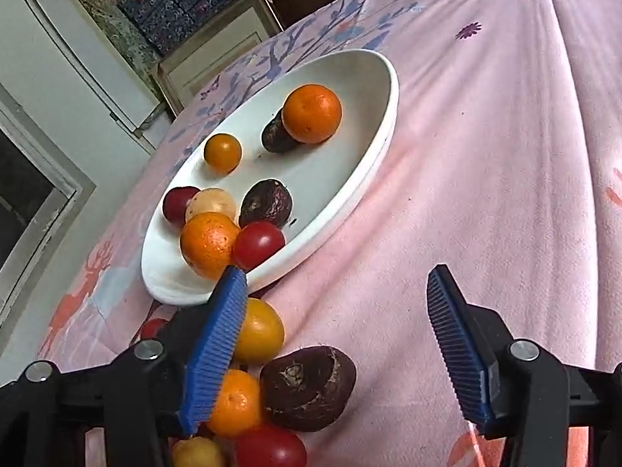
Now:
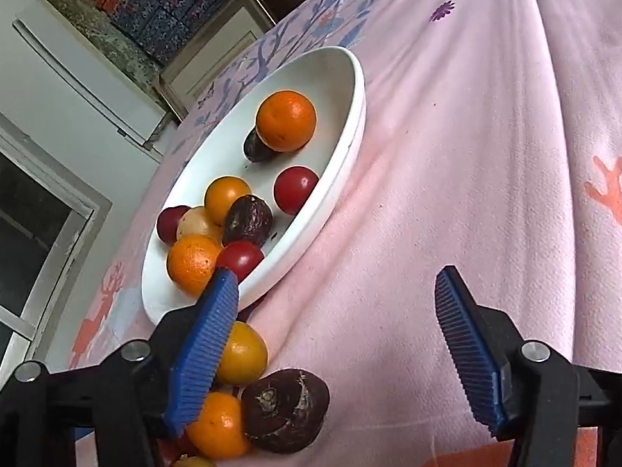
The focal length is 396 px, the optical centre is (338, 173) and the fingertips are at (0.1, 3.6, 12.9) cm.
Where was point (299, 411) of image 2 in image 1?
[331, 384]
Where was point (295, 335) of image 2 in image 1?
[315, 317]
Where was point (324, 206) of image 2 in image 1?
[355, 195]
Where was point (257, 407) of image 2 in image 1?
[281, 381]
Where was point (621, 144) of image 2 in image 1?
out of view
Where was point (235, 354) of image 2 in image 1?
[254, 331]
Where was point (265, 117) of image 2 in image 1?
[293, 106]
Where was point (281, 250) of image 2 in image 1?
[307, 235]
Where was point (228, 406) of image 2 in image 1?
[246, 384]
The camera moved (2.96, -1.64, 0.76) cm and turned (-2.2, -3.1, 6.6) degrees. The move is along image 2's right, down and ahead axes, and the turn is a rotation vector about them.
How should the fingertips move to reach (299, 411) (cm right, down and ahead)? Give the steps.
Match in image 1: (331, 384)
Lens distortion: too large to triangulate
Estimated depth ≈ 13.9 cm
Right of the camera ≈ -1.6 cm
Down from the camera ≈ 9.7 cm
Offset = (right, down, depth) − fingertips = (-1.6, 9.7, 13.9) − (0.1, 3.6, 12.9) = (-1.7, 6.1, 1.0) cm
Between the fingers? no
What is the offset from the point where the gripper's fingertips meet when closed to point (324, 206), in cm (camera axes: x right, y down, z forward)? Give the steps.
Match in image 1: (355, 195)
Lens distortion: small
Without the rotation = (355, 195) rotated by (2.2, 3.1, -6.6) degrees = (378, 177)
Shift in x = 378 − 324 = 54 px
Pixels from centre = 378 − 338 = 40 px
Depth = (focal length × move right − pixels from centre × move ahead) / shift = (396 × 2.96 − 40 × 0.76) / 54 = (1172.16 − 30.4) / 54 = 1141.76 / 54 = 21.1 cm
Right of the camera = (x − centre x) × depth / focal length = (324 − 338) × 21.1 / 396 = -0.7 cm
Down from the camera = (y − centre y) × depth / focal length = (206 − 173) × 21.1 / 396 = 1.8 cm
Offset = (right, down, depth) − fingertips = (-0.7, 1.8, 21.1) − (0.1, 3.6, 12.9) = (-0.8, -1.8, 8.2) cm
Between the fingers? no
